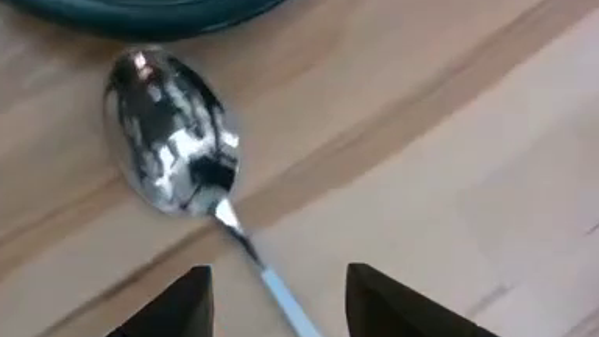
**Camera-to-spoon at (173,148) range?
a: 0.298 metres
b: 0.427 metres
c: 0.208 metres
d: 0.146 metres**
d: 0.146 metres

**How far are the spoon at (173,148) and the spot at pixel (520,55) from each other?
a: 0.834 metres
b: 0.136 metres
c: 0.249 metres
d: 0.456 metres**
b: 0.136 metres

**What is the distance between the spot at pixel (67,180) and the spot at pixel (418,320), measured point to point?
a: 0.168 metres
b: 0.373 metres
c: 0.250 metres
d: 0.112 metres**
d: 0.112 metres

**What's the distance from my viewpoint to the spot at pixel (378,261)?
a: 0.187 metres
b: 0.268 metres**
a: 0.187 metres

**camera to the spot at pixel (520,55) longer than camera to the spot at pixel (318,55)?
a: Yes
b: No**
a: Yes

